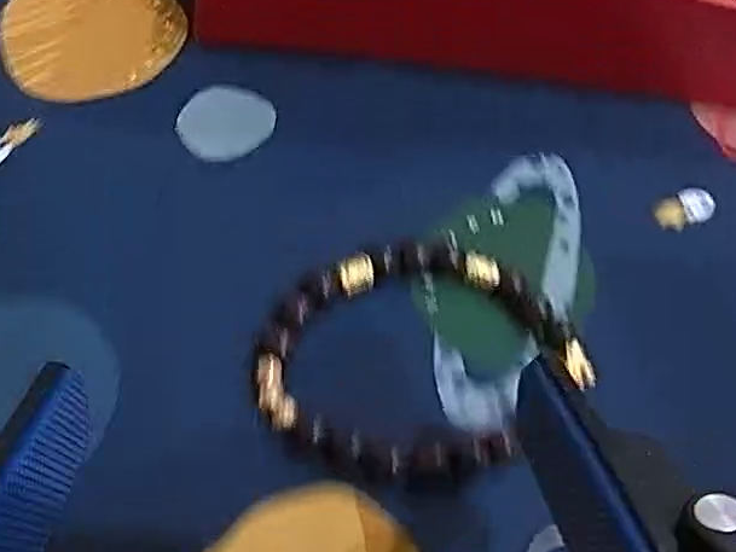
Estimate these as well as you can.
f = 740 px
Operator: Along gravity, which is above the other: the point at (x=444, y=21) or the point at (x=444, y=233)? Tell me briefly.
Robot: The point at (x=444, y=21) is higher.
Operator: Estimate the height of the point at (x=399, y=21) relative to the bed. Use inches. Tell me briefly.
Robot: Its height is 0.7 inches.
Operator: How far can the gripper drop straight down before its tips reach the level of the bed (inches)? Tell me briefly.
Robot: The drop is 0.7 inches.
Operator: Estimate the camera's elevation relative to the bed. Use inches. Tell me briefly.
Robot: The camera is at 5.5 inches.
